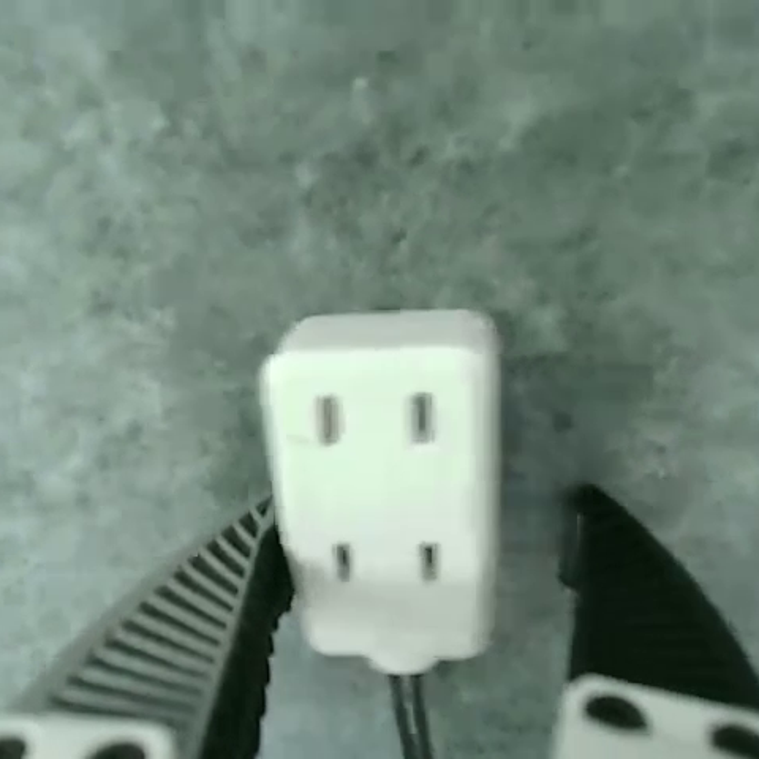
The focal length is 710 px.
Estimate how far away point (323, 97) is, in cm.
9.3
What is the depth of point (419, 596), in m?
0.10
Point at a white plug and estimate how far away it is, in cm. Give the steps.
Position in the image: (380, 402)
Edges: (274, 495), (497, 491)
Apparent size = √((497 - 274)² + (495 - 491)²) = 223 px
True size ≈ 3.1 cm
Depth = focal length · true size / apparent size = 710 · 3.1 / 223 = 9.9 cm
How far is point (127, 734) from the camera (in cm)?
7.1
